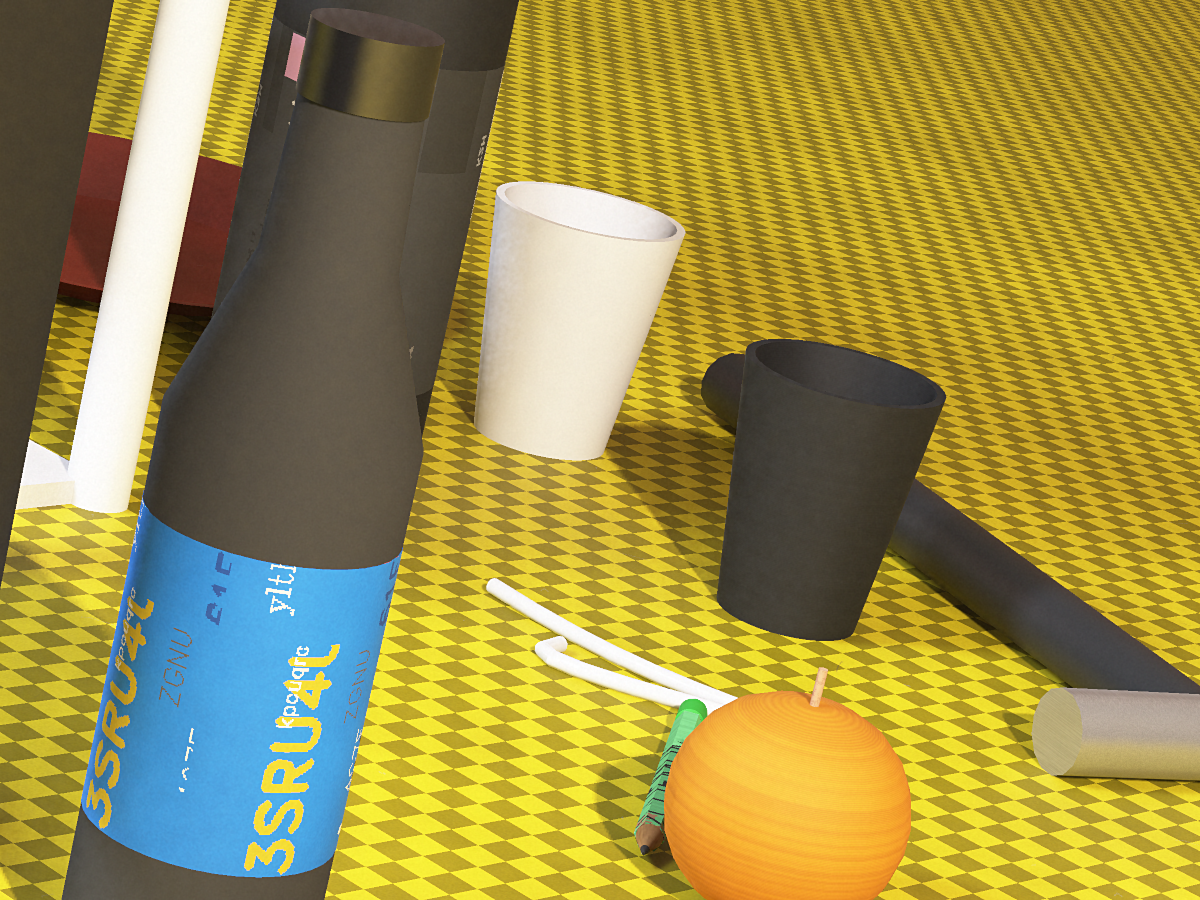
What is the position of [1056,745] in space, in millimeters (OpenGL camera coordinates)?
(138, -89, -1212)

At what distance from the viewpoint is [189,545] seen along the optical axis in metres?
0.886

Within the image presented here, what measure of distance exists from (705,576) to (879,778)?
0.300m

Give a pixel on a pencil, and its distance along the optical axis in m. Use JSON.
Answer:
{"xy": [654, 802], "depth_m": 1.095}

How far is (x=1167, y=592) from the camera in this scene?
1.427 m

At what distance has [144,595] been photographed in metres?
0.897

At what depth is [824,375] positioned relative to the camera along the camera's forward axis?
1.313 m

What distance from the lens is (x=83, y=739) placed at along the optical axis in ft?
3.505

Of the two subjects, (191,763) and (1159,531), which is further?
(1159,531)

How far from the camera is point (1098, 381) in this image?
1.704 metres

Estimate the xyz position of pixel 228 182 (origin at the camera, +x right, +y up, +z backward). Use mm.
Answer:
(-151, 109, -1633)

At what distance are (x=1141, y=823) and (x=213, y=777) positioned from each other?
1.270ft

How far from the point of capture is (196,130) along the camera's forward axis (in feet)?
3.997

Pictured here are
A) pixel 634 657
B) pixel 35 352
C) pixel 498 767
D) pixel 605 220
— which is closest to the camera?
pixel 35 352

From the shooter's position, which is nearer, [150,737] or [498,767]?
[150,737]

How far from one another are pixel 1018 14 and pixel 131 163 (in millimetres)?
1462

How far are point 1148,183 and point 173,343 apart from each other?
846 millimetres

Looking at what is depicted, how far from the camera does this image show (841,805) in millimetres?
1021
